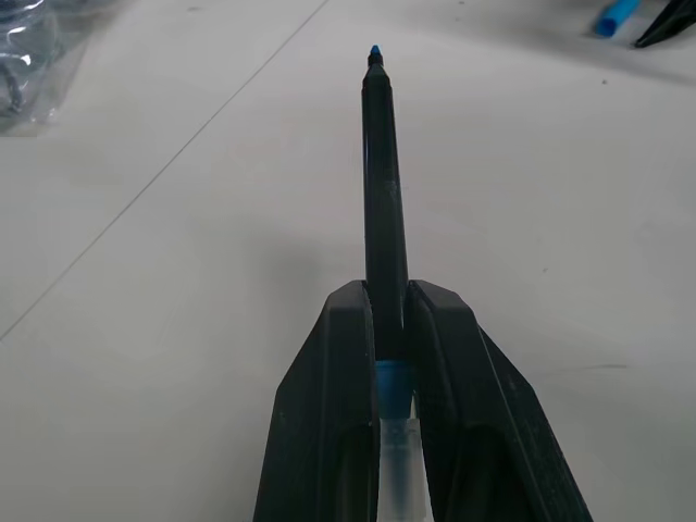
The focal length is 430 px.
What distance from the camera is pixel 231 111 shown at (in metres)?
0.27

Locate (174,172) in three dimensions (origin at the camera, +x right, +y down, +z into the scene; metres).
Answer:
(-0.103, -0.054, 0.254)

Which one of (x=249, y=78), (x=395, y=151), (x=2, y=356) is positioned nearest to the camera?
(x=395, y=151)

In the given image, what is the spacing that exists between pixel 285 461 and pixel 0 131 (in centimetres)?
37.6

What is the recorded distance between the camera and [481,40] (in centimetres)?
25.5

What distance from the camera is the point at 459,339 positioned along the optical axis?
0.231ft

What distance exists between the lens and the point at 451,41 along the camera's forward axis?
260 millimetres

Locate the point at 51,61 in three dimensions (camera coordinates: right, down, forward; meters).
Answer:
(-0.231, -0.157, 0.330)

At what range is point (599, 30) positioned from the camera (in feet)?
0.78

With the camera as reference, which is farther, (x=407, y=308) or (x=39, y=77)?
(x=39, y=77)

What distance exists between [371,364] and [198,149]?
233 millimetres

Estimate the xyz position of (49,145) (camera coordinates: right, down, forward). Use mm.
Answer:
(-211, -83, 299)

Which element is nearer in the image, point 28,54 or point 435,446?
point 435,446

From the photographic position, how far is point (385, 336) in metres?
0.09

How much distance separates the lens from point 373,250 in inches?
3.91

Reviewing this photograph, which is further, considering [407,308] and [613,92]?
[613,92]

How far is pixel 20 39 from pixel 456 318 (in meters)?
0.41

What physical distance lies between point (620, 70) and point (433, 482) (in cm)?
24.1

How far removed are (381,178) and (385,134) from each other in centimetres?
1.4

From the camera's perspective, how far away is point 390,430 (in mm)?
86

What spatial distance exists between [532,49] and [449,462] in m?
0.25

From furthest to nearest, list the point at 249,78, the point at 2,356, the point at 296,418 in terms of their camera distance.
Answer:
1. the point at 249,78
2. the point at 2,356
3. the point at 296,418

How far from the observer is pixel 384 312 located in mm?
91
